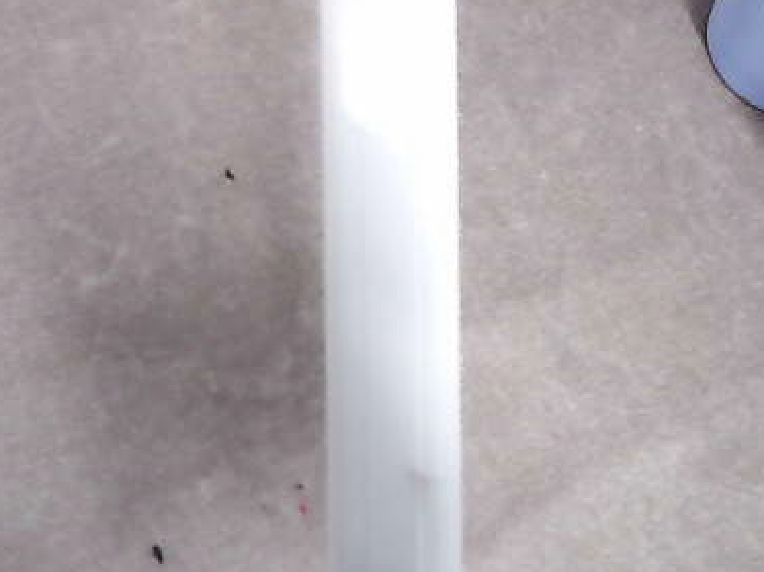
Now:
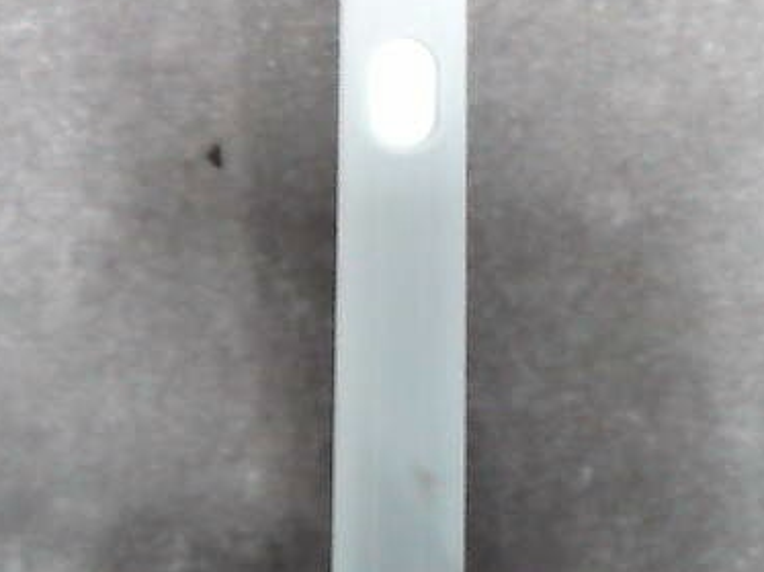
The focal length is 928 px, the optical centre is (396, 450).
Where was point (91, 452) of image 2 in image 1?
[226, 325]
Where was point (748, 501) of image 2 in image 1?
[533, 252]
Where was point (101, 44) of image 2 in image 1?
[150, 136]
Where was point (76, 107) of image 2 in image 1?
[151, 170]
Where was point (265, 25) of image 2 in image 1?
[225, 103]
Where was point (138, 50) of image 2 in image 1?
[169, 134]
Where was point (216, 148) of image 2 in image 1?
[226, 169]
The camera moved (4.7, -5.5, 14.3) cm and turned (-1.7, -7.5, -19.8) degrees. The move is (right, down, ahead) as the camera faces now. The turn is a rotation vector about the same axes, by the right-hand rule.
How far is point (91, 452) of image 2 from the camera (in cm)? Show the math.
Same point in image 1: (226, 325)
Lens distortion: small
Corrected for the turn = (226, 325) rotated by (1.7, 7.5, 19.8) degrees = (403, 270)
Disparity in x = 403 - 91 = 312 px
Pixels from centre = 403 - 396 = 7 px
Depth = (focal length * move right - pixels from centre * move ahead) / disparity = (928 * 4.7 - 7 * 14.3) / 312 = (4361.6 - 100.1) / 312 = 4261.5 / 312 = 13.7 cm
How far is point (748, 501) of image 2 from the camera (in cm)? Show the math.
Same point in image 1: (533, 252)
Lens distortion: small
Corrected for the turn = (533, 252) rotated by (1.7, 7.5, 19.8) degrees = (726, 298)
Disparity in y = 298 - 501 = -203 px
Pixels from centre = 298 - 450 = -152 px
Depth = (focal length * move down - pixels from centre * move ahead) / disparity = (928 * (-5.5) - (-152) * 14.3) / (-203) = (-5104 - (-2173.6)) / (-203) = -2930.4 / (-203) = 14.4 cm
